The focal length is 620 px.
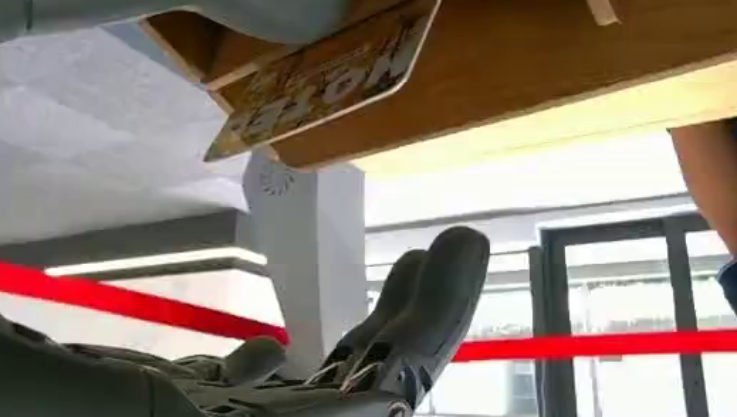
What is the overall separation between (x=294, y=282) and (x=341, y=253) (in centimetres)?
11.2

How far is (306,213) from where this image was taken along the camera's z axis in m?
1.18

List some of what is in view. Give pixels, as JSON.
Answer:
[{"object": "card", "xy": [330, 74]}]

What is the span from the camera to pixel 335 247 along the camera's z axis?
1.21 meters

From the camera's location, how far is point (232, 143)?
0.451 ft

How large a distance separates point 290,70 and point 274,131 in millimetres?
25

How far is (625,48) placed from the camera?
0.13m

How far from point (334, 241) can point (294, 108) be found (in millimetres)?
1080

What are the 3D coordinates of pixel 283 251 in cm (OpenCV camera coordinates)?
(-16.9, 8.5, 120.4)

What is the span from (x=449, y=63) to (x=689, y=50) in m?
0.05

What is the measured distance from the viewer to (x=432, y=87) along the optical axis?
0.16 meters

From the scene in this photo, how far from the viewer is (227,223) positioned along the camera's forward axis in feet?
9.03

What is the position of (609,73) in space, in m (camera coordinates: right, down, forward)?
(0.050, -0.028, 0.131)

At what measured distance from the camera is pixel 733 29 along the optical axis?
0.394 ft

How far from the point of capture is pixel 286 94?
0.455ft
